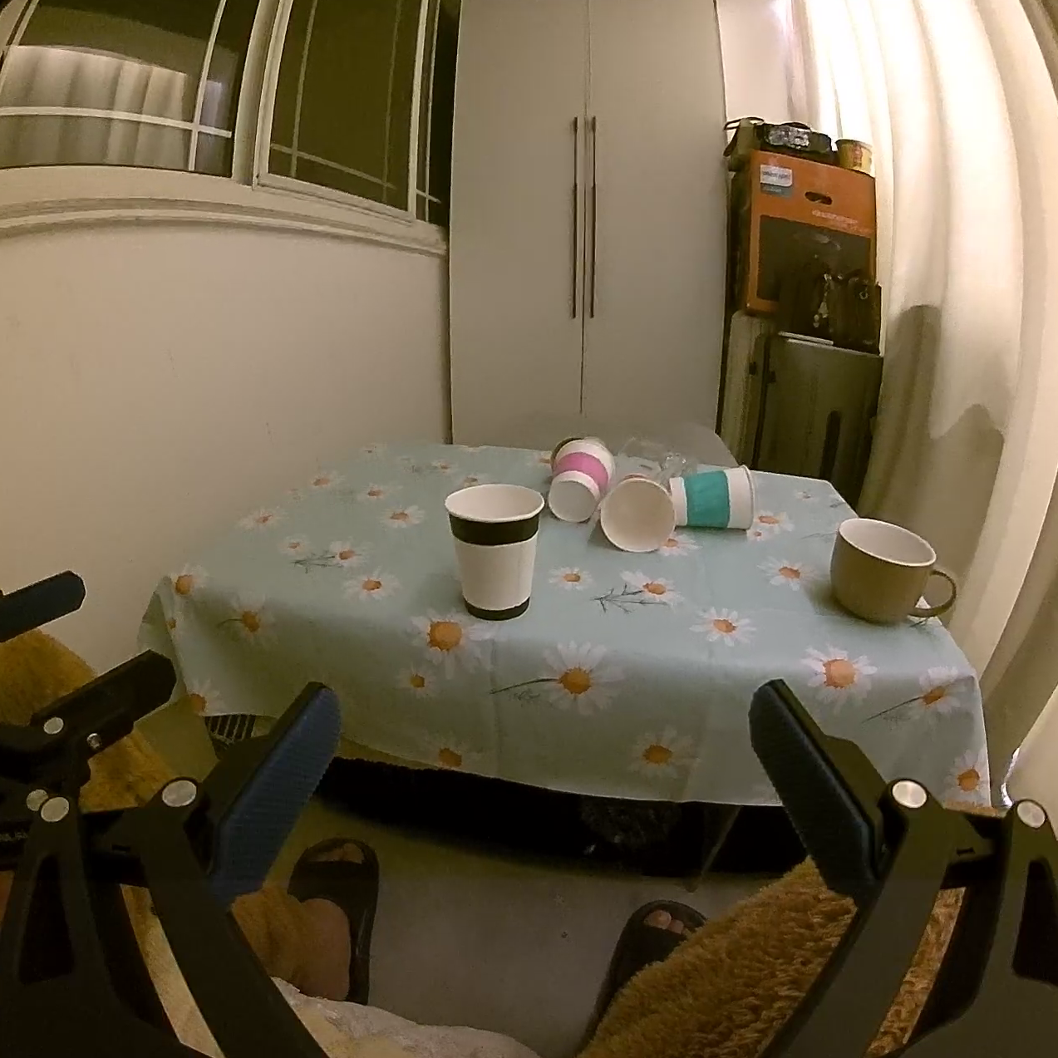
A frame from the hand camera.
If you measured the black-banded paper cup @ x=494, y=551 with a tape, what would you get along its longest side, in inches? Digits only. 4.3
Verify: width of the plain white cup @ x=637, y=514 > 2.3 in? Yep
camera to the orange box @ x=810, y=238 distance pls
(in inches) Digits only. 45.3
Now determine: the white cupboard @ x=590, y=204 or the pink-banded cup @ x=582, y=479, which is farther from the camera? white cupboard
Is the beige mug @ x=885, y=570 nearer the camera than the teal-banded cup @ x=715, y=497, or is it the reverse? beige mug
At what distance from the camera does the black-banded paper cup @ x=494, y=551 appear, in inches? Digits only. 14.4
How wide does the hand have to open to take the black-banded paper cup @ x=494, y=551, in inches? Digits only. 2.4
